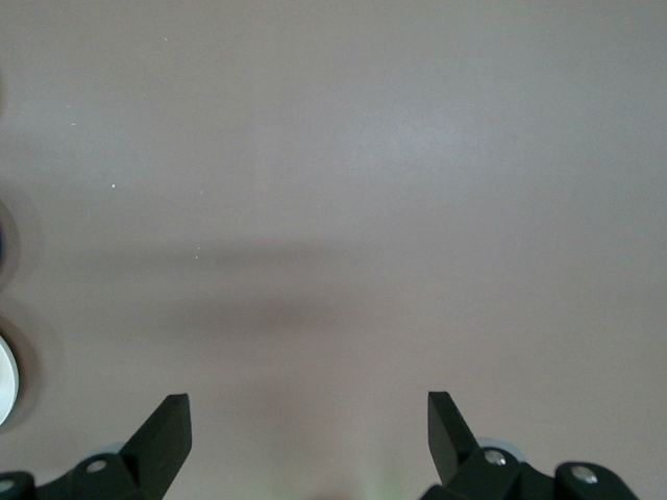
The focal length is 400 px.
At what distance from the camera does the spot at (319, 111) appear? (Unit: inches) Number only. -> 22.2
If you measured straight from the spot at (319, 111) to the spot at (595, 258) with a ruler, what would you get? (Unit: inches) Number only. -> 17.9
What is the depth value of the spot at (595, 258)? (Unit: inches) Number only. -> 23.1
